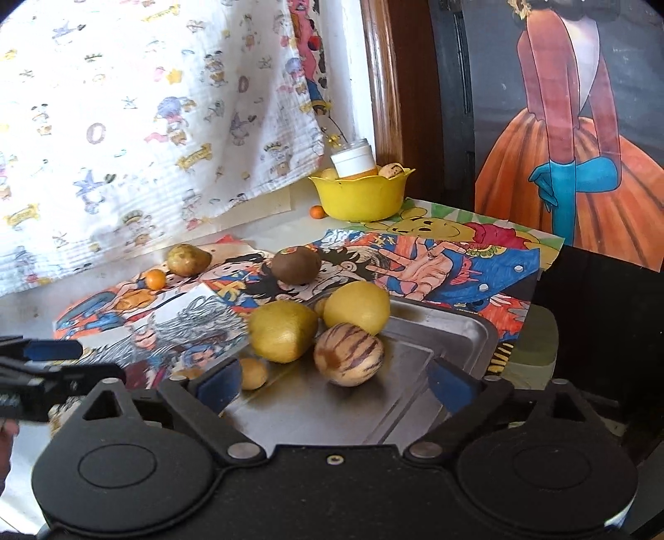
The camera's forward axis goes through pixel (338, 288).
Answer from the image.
Q: Where in 3D space is the kiwi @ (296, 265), relative to the camera? Use the camera axes x right, y down, z forward and give the answer in inches.
A: (-1.9, -1.1, 15.2)
